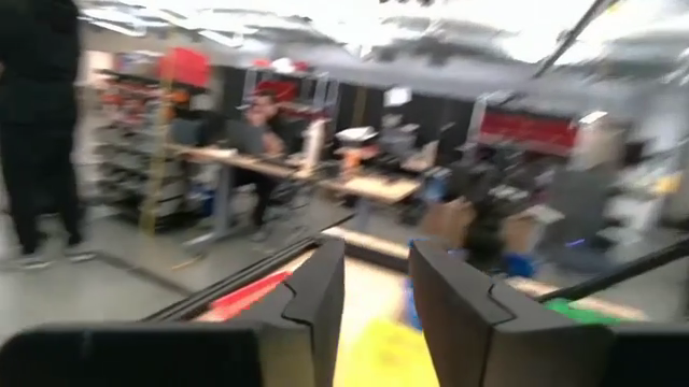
**Question:** I wonder if the spot at pixel <64, 182> is further away from the camera than the spot at pixel <249, 187>.
**Answer:** No.

**Question:** Is the spot at pixel <617, 204> nearer than 14 feet to the camera or not?
**Answer:** Yes.

**Question:** depth of the spot at pixel <29, 82>
Write numbers in words.
**Answer:** Six feet.

**Question:** At what distance from the camera does the spot at pixel <375, 29> appear? Write numbers in words.
**Answer:** Fourteen feet.

**Question:** Distance of the spot at pixel <127, 202> from the lens? Write numbers in words.
**Answer:** Ten feet.

